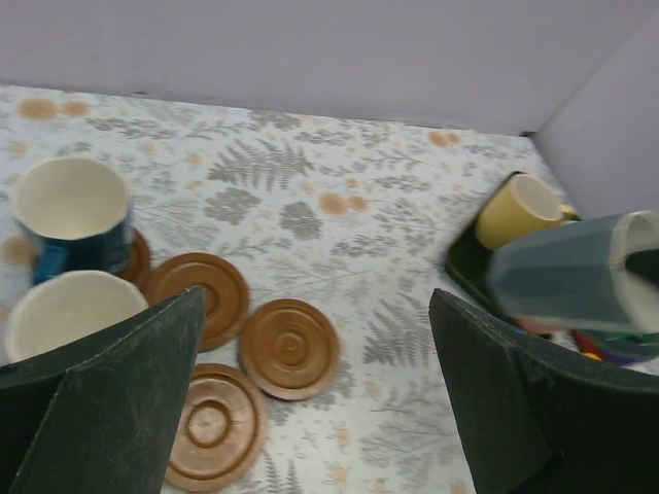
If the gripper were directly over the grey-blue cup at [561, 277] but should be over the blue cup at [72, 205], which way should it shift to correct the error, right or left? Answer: Left.
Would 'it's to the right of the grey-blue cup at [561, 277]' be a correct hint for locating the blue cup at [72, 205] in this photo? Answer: No.
